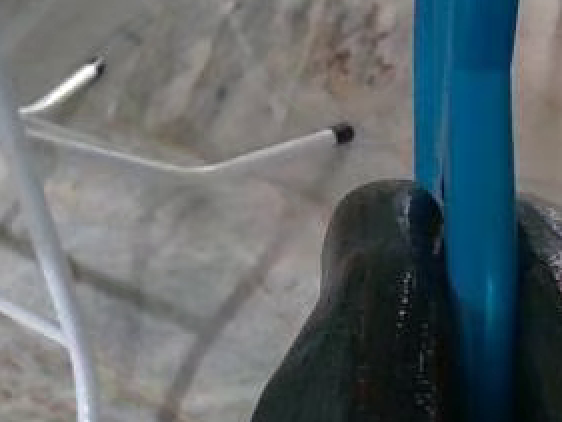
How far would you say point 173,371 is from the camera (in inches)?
39.33

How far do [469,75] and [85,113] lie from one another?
1.307 m

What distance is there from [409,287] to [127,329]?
3.360 ft

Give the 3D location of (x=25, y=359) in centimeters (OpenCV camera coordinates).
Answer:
(-32.3, 18.9, 110.3)

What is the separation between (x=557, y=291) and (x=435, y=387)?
0.59 inches

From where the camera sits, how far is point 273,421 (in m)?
0.063

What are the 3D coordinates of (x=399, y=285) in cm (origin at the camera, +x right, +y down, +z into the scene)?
(1.0, 0.6, 6.8)

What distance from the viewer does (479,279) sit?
69 millimetres

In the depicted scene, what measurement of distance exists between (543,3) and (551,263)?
1132 mm

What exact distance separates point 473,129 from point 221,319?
95.7cm

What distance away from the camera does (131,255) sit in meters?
1.128

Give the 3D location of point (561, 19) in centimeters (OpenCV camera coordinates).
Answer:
(39.1, -26.9, 107.6)

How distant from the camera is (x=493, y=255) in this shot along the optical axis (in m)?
0.069

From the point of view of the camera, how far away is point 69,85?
131.1 cm

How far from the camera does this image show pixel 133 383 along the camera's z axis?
101.3 cm

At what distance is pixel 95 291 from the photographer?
1118mm

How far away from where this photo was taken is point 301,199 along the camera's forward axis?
106.5 cm

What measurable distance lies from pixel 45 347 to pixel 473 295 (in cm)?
109.3
